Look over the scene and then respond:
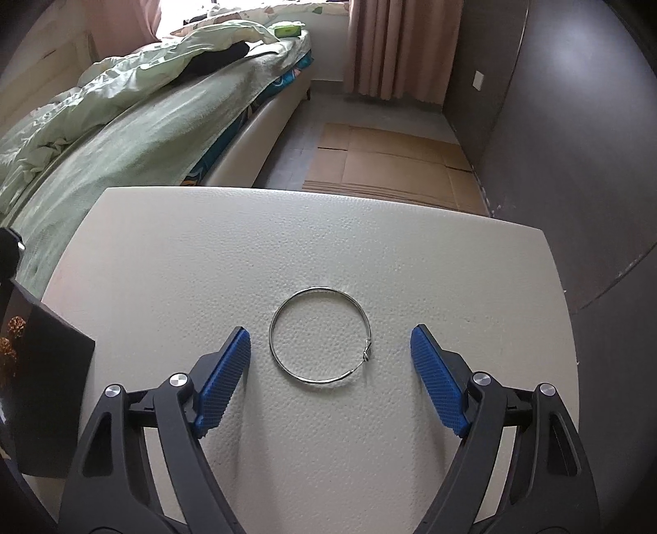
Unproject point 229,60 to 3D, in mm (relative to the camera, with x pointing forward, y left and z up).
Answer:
(471, 267, 542)

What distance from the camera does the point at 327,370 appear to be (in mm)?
113

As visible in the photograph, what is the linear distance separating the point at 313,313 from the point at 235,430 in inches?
2.87

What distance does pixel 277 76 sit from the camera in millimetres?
681

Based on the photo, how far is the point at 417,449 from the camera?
89 mm

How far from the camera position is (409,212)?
16.7cm

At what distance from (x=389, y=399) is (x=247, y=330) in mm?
79

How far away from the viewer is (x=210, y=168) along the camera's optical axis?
1.551ft

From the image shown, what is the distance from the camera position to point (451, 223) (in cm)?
16.2

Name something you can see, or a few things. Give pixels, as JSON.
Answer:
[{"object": "large thin silver hoop", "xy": [320, 335]}]

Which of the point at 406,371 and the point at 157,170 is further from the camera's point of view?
the point at 157,170

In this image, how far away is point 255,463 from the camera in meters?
0.086

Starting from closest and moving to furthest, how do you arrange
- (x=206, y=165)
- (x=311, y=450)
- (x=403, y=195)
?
(x=311, y=450) → (x=206, y=165) → (x=403, y=195)

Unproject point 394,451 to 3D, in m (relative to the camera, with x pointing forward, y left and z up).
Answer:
(0.090, -0.030, -0.086)

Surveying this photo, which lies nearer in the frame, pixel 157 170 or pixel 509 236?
pixel 509 236

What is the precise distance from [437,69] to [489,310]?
1520 millimetres

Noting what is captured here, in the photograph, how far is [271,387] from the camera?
10.8 cm

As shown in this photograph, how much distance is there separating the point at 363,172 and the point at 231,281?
2.796ft
